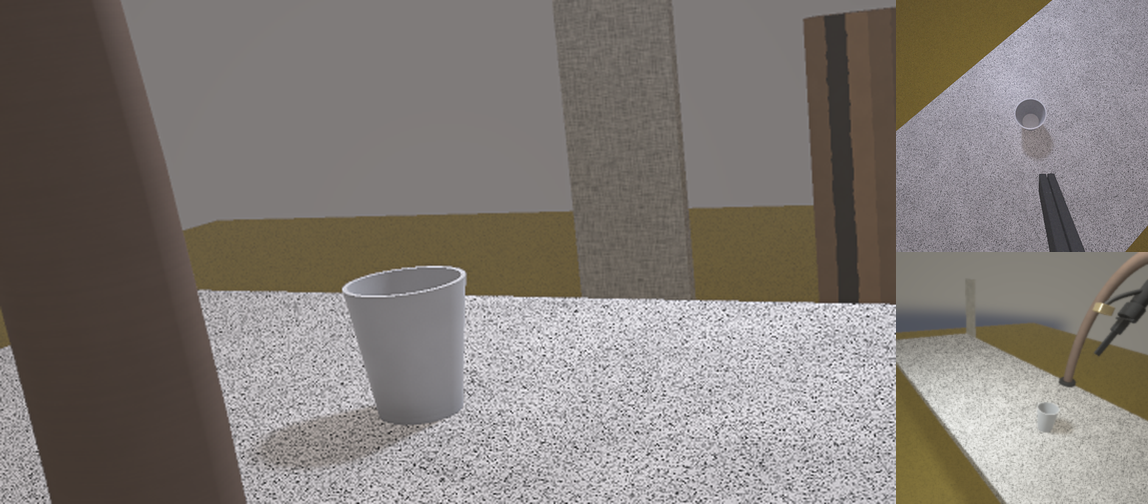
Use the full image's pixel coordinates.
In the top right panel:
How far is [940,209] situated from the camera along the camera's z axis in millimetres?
390

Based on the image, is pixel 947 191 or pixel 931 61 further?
pixel 931 61

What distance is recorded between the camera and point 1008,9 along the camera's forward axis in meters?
1.423

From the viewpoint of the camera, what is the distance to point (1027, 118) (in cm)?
42.4

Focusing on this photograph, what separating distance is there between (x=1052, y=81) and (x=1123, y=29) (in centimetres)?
30.4

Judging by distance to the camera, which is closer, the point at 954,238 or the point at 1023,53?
the point at 954,238

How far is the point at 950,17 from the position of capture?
57.29 inches

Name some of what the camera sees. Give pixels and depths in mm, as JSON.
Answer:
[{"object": "cup", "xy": [1030, 114], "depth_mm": 426}]

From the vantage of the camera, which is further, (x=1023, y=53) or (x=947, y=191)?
(x=1023, y=53)

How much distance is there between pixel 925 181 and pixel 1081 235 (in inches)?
17.80

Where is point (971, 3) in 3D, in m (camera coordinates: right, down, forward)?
(-0.535, -1.296, 1.476)

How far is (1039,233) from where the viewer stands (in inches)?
14.18

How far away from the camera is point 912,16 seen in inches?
58.77

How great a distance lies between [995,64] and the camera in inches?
18.76

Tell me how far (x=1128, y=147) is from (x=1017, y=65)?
41.5cm

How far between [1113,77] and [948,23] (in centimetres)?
170.7

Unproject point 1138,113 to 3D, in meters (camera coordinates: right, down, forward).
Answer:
(0.341, -0.037, 0.408)

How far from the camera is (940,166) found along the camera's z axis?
16.34 inches
